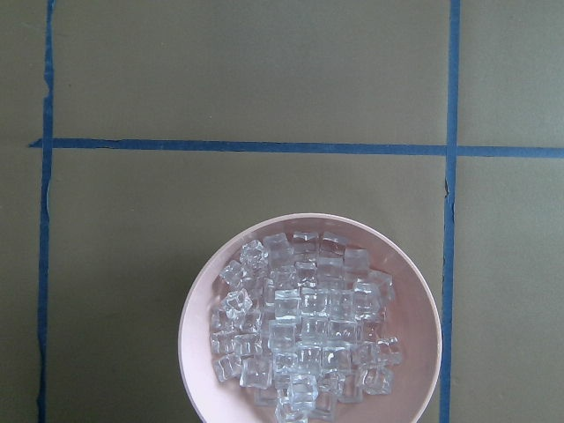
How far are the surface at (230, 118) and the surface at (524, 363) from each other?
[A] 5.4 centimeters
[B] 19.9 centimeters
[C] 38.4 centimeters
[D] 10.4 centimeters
C

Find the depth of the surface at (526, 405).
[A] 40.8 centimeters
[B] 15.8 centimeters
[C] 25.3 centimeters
A

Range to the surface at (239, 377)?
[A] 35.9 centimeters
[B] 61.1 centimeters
A

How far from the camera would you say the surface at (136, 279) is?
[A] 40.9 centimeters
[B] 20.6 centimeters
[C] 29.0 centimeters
A

